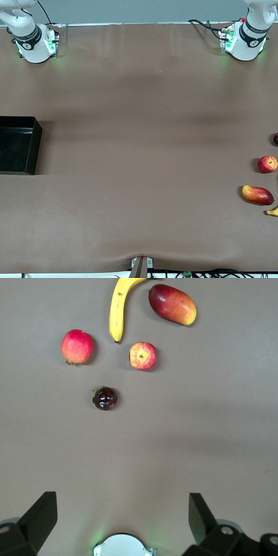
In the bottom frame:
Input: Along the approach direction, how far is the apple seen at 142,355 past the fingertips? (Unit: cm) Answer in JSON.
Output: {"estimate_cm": 37.6}
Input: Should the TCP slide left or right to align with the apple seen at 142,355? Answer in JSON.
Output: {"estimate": "right"}
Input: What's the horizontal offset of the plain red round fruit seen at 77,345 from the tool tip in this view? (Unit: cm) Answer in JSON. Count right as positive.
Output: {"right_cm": -12.8}
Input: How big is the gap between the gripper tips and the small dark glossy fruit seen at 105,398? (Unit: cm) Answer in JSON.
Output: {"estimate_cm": 42.2}
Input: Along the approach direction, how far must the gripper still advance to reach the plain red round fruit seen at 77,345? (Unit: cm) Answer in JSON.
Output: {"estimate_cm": 37.7}
